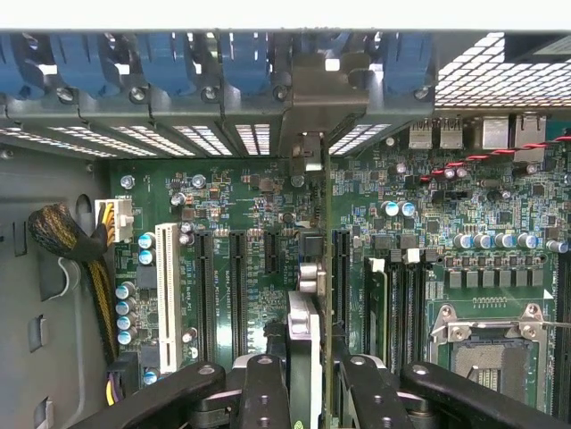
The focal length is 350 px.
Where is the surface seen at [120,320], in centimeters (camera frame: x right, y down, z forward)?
(-9.6, 5.9, 20.4)

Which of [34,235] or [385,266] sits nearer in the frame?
[34,235]

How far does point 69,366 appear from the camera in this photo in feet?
0.576

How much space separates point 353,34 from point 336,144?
7.1 centimetres

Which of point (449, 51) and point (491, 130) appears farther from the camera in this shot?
point (491, 130)

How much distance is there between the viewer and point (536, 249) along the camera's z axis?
218 mm

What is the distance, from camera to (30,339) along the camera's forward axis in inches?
5.85

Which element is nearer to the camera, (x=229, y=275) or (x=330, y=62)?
(x=330, y=62)

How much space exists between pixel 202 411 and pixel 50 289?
0.363ft

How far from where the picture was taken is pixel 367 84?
0.331 ft

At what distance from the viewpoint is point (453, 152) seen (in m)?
0.210

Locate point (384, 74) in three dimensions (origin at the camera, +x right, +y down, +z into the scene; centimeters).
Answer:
(2.6, -3.8, 9.1)

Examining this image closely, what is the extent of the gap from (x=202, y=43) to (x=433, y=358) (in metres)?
0.216

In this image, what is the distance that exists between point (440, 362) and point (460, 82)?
167 mm

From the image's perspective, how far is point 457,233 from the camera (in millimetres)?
216

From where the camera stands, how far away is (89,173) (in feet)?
0.645

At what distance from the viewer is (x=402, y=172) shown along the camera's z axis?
0.698 feet

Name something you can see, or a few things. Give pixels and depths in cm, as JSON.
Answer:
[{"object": "processor socket", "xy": [486, 343], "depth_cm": 21.8}, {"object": "gpu", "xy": [326, 269], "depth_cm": 14.1}, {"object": "green motherboard", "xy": [251, 206], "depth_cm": 21.1}]
